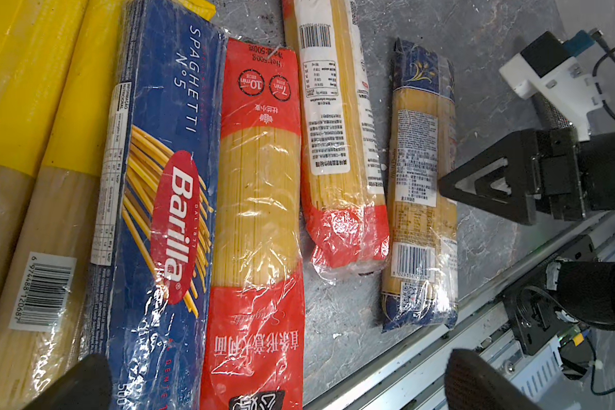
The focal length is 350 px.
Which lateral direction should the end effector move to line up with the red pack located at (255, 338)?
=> Left.
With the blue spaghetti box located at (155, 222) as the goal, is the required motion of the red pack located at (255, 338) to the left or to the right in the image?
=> Left.
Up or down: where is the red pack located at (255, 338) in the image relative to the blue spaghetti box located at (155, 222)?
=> Down.
